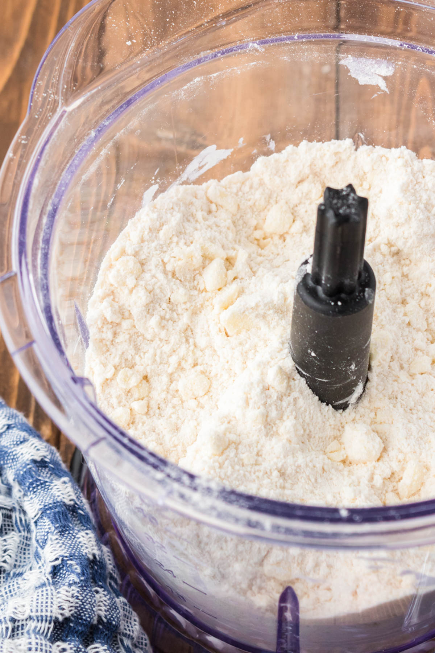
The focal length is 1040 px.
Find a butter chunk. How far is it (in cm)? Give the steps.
Location: (361, 443)
Edge pixels: (346, 425), (376, 460)
Size in the image = sqrt((376 - 346)^2 + (460 - 425)^2) = 46 px
Real size: about 1.5 cm
Depth = focal length * real size / size in the image = 1040 * 1.5 / 46 = 33.9 cm
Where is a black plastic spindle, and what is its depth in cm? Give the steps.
Location: (335, 302)
Edge pixels: (329, 403), (343, 188)
Size in the image = sqrt((343 - 329)^2 + (403 - 188)^2) = 215 px
Real size: about 6.6 cm
Depth = focal length * real size / size in the image = 1040 * 6.6 / 215 = 31.9 cm
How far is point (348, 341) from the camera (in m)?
0.322
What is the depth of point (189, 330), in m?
0.362
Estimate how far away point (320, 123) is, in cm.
42.4
